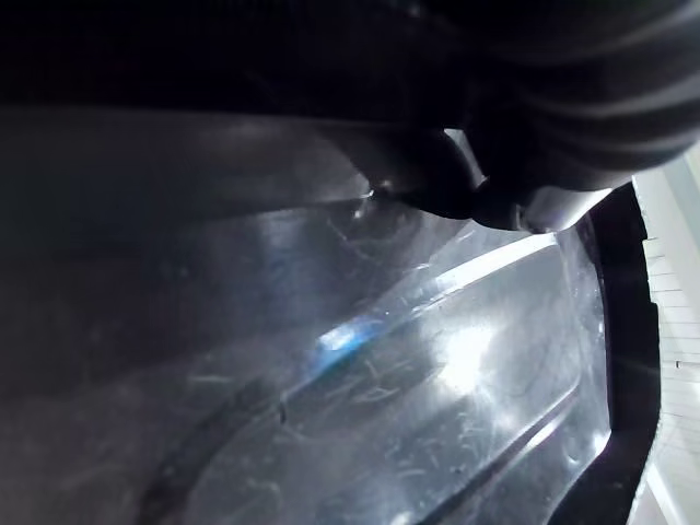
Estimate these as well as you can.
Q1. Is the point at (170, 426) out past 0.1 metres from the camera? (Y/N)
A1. N.

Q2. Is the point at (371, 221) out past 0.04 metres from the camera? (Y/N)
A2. Y.

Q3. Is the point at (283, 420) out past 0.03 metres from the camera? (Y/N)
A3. Y.

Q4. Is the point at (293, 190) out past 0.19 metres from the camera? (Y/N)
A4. N.

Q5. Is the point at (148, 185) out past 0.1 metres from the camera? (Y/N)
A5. N.

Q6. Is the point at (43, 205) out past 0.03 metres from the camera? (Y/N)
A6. Y.

